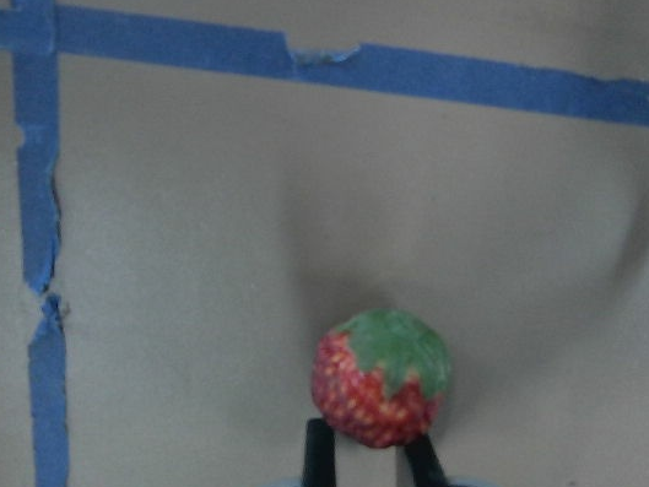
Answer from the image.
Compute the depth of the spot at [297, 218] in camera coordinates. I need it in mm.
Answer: 138
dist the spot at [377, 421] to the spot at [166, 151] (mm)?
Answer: 78
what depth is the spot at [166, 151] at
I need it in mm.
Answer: 132
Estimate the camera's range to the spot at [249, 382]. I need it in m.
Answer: 0.15
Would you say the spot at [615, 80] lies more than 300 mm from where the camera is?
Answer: no
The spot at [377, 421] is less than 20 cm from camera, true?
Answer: yes
